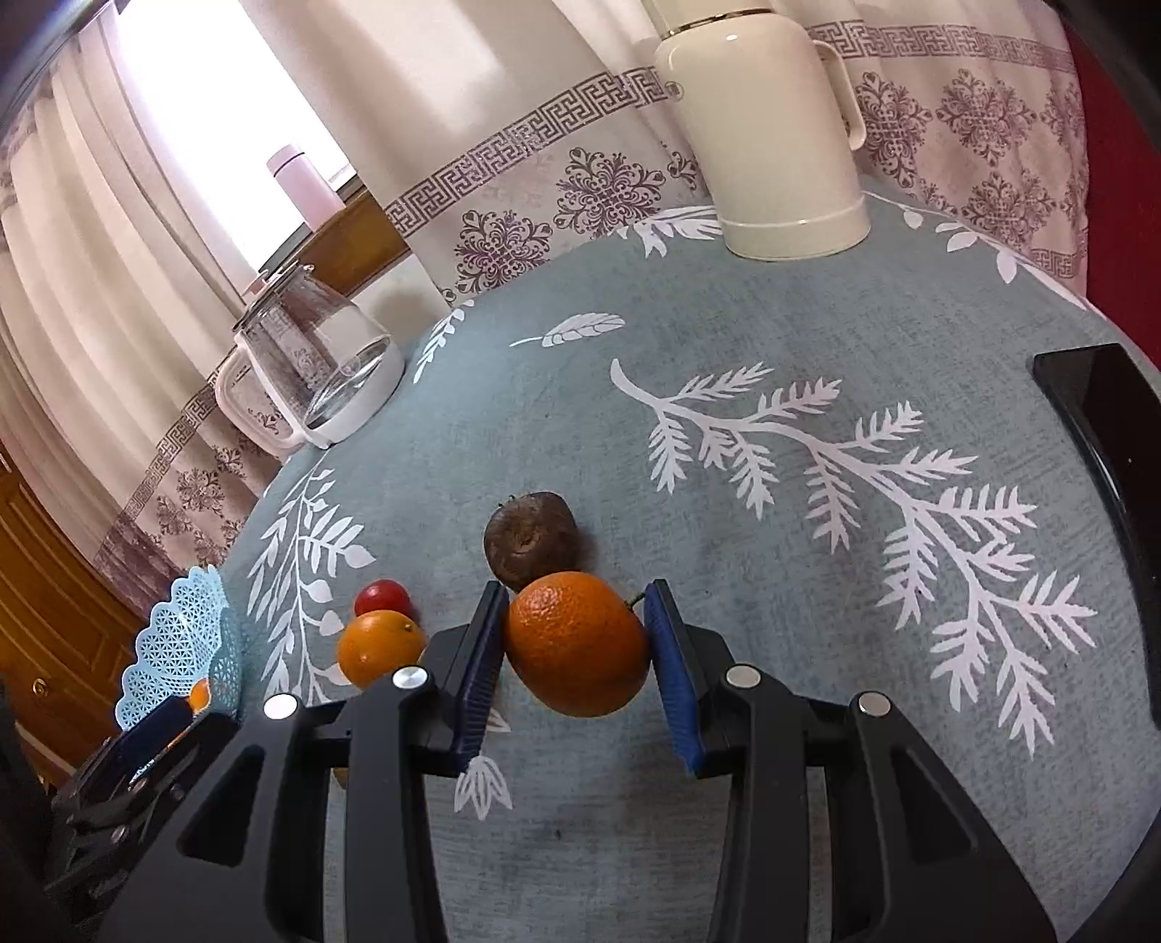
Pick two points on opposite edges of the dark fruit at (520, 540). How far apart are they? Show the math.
Actual span ≈ 4.0 cm
Edges: (485, 554), (575, 521)
Span in pixels = sqrt((575 - 485)^2 + (554 - 521)^2) = 96 px
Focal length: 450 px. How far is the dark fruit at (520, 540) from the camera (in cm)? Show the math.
Depth = focal length * actual span / span in pixels = 450 * 4.0 / 96 = 18.8 cm
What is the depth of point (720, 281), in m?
0.280
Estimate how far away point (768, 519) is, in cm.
15.0
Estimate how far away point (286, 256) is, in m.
0.617
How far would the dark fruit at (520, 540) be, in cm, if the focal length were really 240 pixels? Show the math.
Depth = focal length * actual span / span in pixels = 240 * 4.0 / 96 = 10.0 cm
